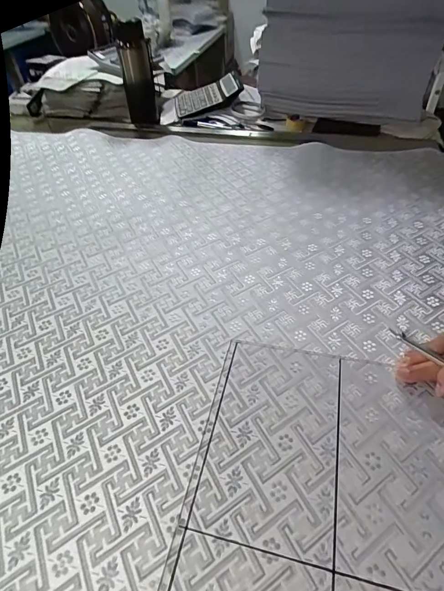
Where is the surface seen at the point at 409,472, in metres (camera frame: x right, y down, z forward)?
(0.178, 0.168, 0.336)

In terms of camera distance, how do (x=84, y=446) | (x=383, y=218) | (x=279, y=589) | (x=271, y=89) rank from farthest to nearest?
(x=271, y=89) > (x=383, y=218) > (x=84, y=446) > (x=279, y=589)

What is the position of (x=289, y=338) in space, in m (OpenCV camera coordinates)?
(0.086, 0.055, 0.452)

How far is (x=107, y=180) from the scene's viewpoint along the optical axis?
0.75 metres

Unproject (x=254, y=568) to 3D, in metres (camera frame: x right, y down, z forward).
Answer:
(0.026, 0.222, 0.288)

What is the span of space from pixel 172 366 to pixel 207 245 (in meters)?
0.23

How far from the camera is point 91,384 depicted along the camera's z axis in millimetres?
414

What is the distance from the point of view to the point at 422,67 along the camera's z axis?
2.751 feet

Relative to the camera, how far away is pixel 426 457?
34.4 centimetres

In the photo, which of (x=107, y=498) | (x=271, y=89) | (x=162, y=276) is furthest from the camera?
(x=271, y=89)

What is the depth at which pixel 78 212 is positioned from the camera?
2.203 ft

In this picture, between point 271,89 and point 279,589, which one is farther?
point 271,89

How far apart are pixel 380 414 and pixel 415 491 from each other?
0.246 ft

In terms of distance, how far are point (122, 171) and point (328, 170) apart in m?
0.44

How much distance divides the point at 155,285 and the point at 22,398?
0.22 metres

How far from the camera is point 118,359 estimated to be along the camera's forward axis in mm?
437

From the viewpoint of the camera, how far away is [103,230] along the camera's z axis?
0.63 metres

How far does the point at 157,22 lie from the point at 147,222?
215.0 centimetres

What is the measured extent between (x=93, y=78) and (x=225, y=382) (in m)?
0.98

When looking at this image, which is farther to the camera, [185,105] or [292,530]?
[185,105]

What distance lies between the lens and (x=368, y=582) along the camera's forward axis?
0.28 m

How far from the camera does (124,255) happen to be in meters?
0.58

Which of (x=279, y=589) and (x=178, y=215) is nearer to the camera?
(x=279, y=589)
